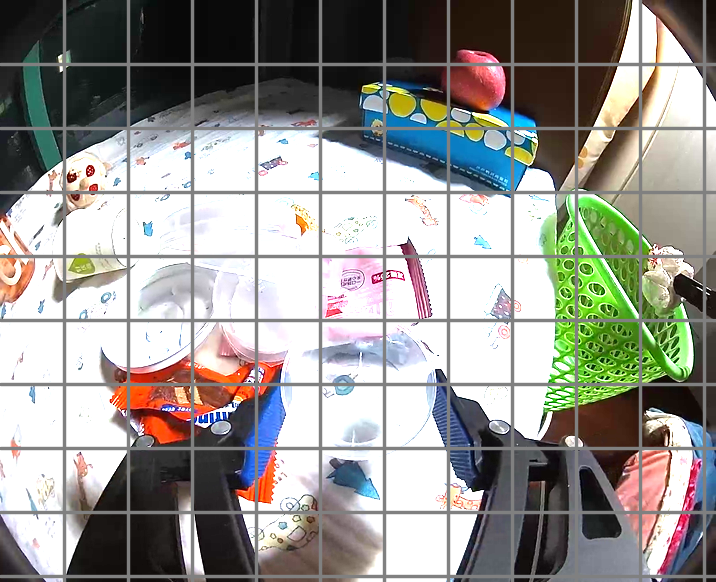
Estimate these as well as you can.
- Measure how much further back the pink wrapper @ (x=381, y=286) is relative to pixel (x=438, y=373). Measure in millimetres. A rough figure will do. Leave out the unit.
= 53
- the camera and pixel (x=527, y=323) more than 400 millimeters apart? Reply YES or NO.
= NO
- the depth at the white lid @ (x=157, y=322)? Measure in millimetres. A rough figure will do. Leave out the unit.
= 148
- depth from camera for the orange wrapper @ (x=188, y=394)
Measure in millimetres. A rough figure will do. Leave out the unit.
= 125
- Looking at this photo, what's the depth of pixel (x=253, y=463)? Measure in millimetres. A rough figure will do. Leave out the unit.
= 70
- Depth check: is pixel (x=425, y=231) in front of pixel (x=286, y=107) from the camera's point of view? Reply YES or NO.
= YES
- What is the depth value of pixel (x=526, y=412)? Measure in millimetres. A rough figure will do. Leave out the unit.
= 146
